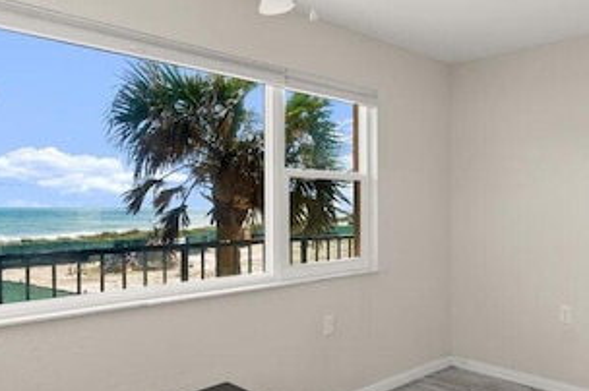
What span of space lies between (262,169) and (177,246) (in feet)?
2.23

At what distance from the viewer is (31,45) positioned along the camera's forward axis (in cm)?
214

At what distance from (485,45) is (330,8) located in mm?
1324

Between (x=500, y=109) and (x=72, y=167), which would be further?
(x=500, y=109)

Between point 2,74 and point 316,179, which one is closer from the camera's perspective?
point 2,74

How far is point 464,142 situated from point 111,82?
275cm

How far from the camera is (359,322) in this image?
3410 millimetres

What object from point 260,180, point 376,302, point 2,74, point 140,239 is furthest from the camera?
point 376,302

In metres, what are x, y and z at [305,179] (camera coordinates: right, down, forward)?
(0.06, -0.10, 3.19)

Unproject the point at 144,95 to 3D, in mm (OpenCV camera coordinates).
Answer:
(-743, -488, 2546)

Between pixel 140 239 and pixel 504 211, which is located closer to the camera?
pixel 140 239

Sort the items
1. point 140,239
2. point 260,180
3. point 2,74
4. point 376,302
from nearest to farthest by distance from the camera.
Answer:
1. point 2,74
2. point 140,239
3. point 260,180
4. point 376,302

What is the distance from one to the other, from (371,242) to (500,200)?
1.11m

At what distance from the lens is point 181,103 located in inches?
106

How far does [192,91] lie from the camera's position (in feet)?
8.96

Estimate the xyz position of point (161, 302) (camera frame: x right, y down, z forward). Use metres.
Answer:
(-0.62, 0.50, 2.39)

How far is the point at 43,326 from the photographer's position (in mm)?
2022

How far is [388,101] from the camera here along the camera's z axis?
3631 mm

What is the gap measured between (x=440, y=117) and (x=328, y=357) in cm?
205

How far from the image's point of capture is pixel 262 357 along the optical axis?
282 cm

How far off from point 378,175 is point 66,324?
2183 mm

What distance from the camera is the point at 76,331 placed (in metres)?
2.11

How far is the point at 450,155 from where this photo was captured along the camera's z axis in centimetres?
419
